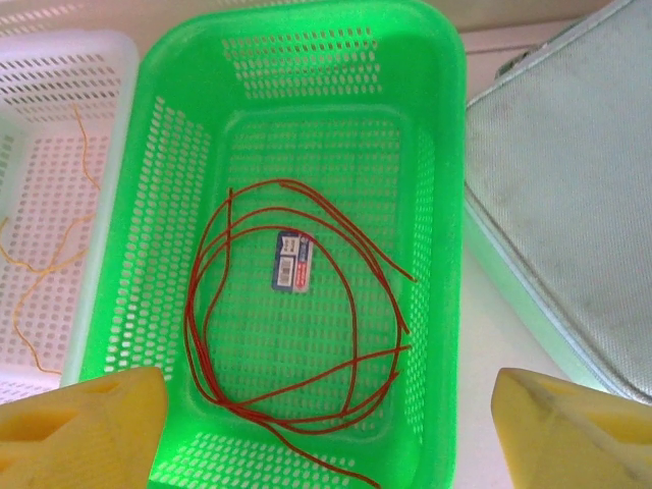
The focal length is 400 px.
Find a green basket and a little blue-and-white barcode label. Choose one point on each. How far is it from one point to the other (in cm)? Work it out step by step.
Green basket: at (333, 96), depth: about 37.9 cm
Little blue-and-white barcode label: at (292, 260), depth: about 36.3 cm
Gap in the image plane: about 15.9 cm
Depth gap = 37.9 - 36.3 = 1.6 cm
Distance = sqrt(gap in the image plane^2 + depth gap^2) = sqrt(15.9^2 + 1.6^2) = 16.0 cm
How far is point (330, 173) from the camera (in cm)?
37.4
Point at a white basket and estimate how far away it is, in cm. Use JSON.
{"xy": [55, 71], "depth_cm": 38.5}
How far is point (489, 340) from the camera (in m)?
0.318
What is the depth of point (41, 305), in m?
0.417
